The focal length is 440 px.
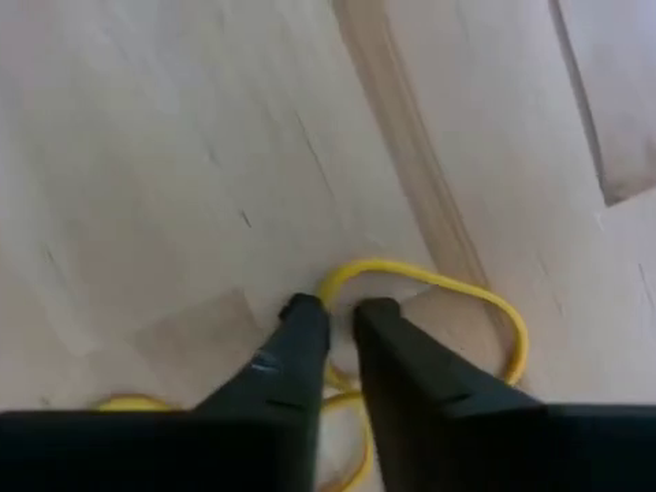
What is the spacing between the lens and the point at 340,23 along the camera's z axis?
0.285 feet

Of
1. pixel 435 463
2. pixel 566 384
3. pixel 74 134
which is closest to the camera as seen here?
pixel 435 463

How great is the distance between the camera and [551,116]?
9.6 centimetres

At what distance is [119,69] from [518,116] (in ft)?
0.269

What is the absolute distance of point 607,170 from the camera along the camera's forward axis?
0.100 meters

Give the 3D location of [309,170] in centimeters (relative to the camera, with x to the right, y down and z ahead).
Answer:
(-0.4, -1.6, 9.3)

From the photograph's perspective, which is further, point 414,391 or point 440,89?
point 440,89

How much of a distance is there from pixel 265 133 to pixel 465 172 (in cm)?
4.3

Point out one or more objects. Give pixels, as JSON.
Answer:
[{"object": "yellow rubber band", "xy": [470, 308]}]

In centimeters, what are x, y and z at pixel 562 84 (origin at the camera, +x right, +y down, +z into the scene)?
(4.9, -3.4, 9.4)

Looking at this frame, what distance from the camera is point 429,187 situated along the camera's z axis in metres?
0.097

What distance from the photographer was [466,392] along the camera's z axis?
6.3cm

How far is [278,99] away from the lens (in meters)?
0.089

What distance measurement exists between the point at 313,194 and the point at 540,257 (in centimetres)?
5.4

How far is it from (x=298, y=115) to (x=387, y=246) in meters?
0.034

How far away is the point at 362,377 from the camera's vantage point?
0.324 feet

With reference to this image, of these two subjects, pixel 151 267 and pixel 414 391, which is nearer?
pixel 414 391

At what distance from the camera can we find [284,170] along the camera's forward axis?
93 millimetres
